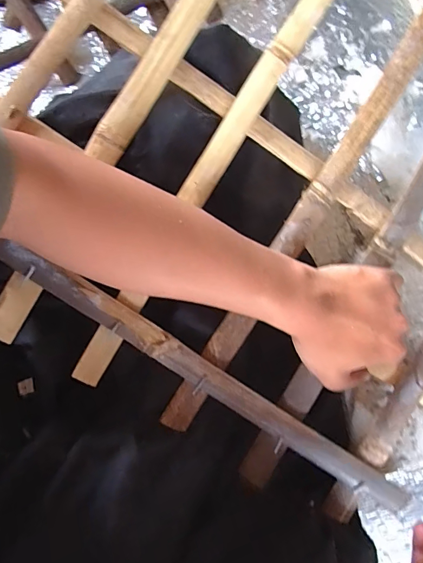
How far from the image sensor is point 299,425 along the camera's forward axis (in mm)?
385

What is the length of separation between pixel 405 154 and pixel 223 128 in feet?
0.97

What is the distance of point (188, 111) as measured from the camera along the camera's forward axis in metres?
0.33

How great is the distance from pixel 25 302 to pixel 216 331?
0.16 metres

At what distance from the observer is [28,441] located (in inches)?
14.36

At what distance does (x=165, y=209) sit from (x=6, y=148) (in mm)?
109

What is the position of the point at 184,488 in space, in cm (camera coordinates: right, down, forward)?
(-2.1, 16.7, 36.7)

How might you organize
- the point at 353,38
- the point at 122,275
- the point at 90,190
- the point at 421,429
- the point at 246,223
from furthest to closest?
the point at 353,38 → the point at 421,429 → the point at 246,223 → the point at 122,275 → the point at 90,190

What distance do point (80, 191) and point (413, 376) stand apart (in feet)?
1.12

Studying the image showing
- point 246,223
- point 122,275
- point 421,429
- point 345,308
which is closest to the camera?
point 122,275

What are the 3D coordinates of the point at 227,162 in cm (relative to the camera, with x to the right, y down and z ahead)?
(1.5, -10.8, 34.2)

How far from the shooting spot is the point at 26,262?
334 millimetres

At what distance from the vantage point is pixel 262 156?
372 millimetres

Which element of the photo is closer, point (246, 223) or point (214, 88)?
point (214, 88)

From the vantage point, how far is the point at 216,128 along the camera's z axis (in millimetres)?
340

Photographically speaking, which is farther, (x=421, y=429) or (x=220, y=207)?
(x=421, y=429)

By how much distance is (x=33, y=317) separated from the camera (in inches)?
13.75

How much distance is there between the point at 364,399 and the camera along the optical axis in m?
0.42

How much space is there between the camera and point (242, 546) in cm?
35.2

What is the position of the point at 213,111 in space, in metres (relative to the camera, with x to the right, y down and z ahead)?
(0.002, -0.154, 0.339)

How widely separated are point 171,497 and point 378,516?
27.6cm

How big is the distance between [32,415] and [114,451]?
77mm

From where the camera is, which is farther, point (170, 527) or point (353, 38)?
point (353, 38)
